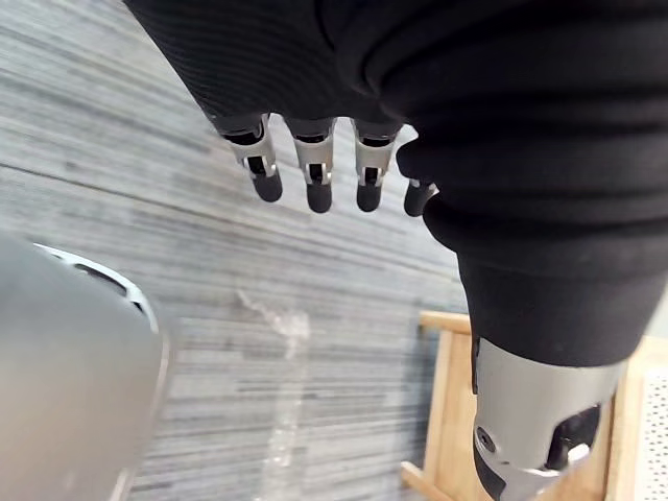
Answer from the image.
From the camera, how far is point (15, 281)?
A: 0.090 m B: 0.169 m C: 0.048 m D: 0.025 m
B
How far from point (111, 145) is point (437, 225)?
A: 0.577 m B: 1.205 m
A
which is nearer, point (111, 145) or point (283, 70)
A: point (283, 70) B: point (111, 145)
A
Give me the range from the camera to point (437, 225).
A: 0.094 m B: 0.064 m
B
